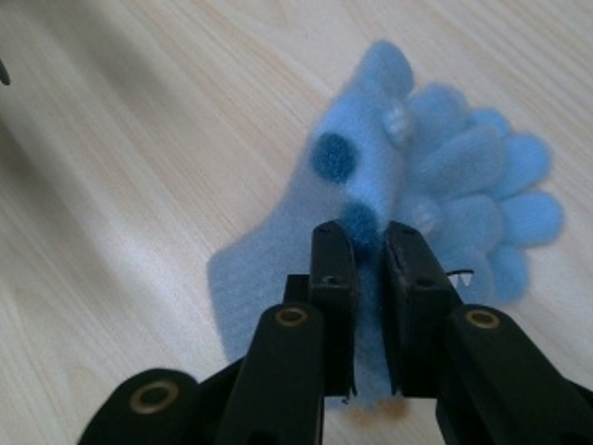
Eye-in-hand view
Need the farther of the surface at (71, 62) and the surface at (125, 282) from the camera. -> Ranking the surface at (71, 62) and the surface at (125, 282) by depth, the farther comes out as the surface at (71, 62).
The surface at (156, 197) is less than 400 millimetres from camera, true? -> Yes
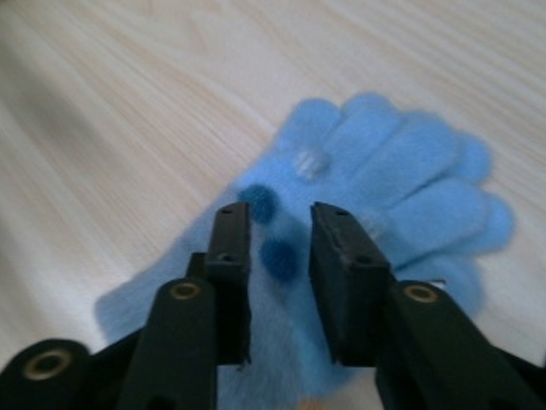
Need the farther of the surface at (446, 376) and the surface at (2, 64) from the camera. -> Ranking the surface at (446, 376) and the surface at (2, 64) by depth, the farther comes out as the surface at (2, 64).
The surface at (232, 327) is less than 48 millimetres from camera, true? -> No
